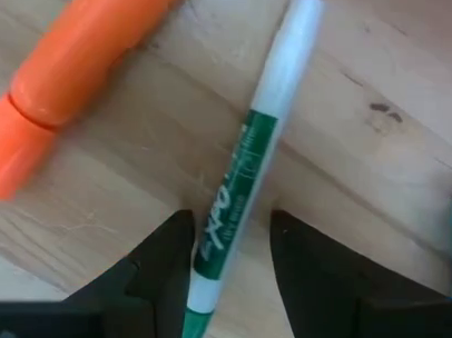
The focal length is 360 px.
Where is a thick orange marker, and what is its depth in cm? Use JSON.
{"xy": [70, 70], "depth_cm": 8.2}
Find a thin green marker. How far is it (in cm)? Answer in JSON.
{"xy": [244, 170], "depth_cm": 9.6}
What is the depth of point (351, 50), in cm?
9.3
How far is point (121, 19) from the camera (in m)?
0.081
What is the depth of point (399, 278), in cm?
6.4
